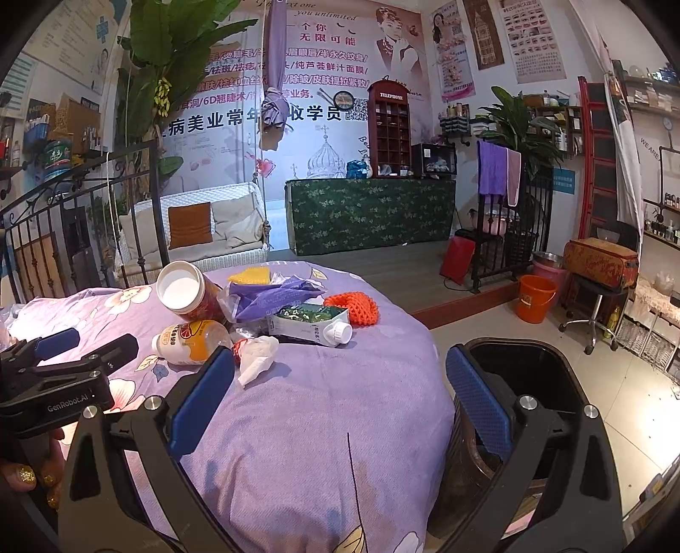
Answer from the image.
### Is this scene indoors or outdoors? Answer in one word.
Indoors

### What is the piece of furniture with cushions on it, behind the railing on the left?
It is a white woven sofa or bench.

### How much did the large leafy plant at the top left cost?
The photo doesn't show what the plant cost, so I can't tell.

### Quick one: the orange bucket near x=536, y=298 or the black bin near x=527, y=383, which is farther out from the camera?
The orange bucket.

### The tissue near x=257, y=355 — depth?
0.28 m from the camera.

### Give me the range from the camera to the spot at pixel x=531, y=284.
1.54 m from the camera.

